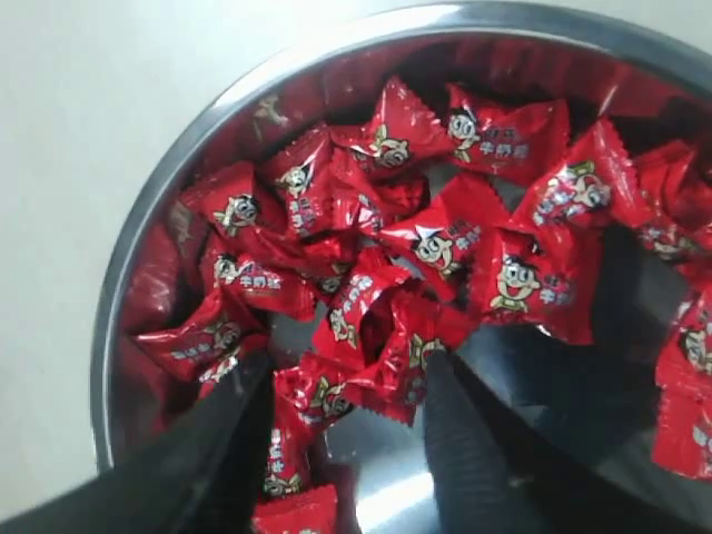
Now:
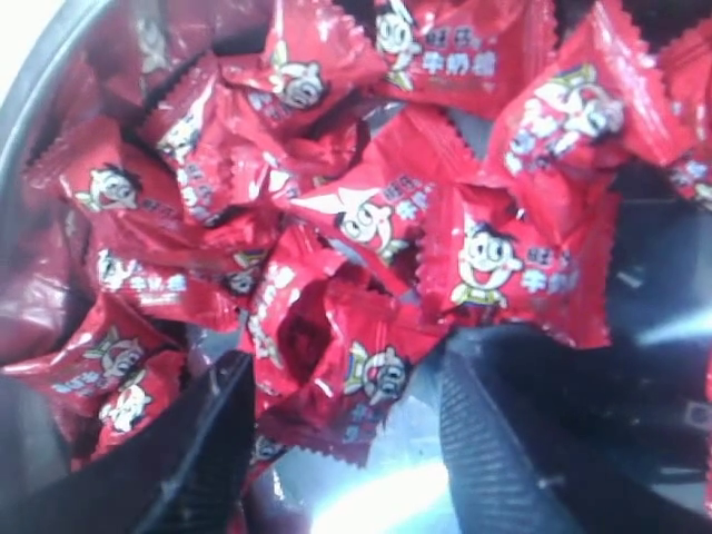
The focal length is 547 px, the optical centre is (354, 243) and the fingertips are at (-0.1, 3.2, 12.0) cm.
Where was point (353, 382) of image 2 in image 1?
[414, 361]
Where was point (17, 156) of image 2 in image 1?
[176, 183]
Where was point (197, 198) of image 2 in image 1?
[303, 222]
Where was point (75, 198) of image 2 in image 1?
[211, 215]
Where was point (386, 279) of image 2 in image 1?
[439, 290]
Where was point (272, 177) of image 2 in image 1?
[361, 212]
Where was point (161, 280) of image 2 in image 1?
[264, 279]
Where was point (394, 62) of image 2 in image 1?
[460, 145]
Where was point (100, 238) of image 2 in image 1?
[217, 246]
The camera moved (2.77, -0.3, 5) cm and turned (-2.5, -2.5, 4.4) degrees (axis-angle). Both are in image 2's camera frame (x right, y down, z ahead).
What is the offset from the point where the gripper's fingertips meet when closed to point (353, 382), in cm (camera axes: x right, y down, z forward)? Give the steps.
In image 1: (414, 361)
Lens distortion: small
With the camera's turn undone = (414, 361) rotated by (2.5, 2.5, -4.4) degrees = (446, 331)
Parallax in x = 446 - 353 = 93 px
Pixels from centre = 446 - 354 = 92 px
Depth = (focal length * move right - pixels from centre * move ahead) / parallax = (547 * 2.77 - 92 * 5) / 93 = (1515.19 - 460) / 93 = 1055.19 / 93 = 11.3 cm
Right of the camera = (x - centre x) * depth / focal length = (353 - 354) * 11.3 / 547 = 0.0 cm
Down from the camera = (y - centre y) * depth / focal length = (382 - 243) * 11.3 / 547 = 2.9 cm
Offset = (right, down, depth) - fingertips = (0.0, 2.9, 11.3) - (-0.1, 3.2, 12.0) = (0.1, -0.3, -0.7) cm
Between the fingers? yes
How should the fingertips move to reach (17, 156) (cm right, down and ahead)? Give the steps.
In image 1: (176, 183)
Lens distortion: small
With the camera's turn undone = (176, 183) rotated by (2.5, 2.5, -4.4) degrees = (196, 173)
Parallax in x = 196 - 17 = 179 px
Pixels from centre = 196 - 354 = -158 px
Depth = (focal length * move right - pixels from centre * move ahead) / parallax = (547 * 2.77 - (-158) * 5) / 179 = (1515.19 - (-790)) / 179 = 2305.19 / 179 = 12.9 cm
Right of the camera = (x - centre x) * depth / focal length = (17 - 354) * 12.9 / 547 = -7.9 cm
Down from the camera = (y - centre y) * depth / focal length = (156 - 243) * 12.9 / 547 = -2.1 cm
Offset = (right, down, depth) - fingertips = (-7.9, -2.1, 12.9) - (-0.1, 3.2, 12.0) = (-7.8, -5.3, 0.9) cm
Between the fingers? no
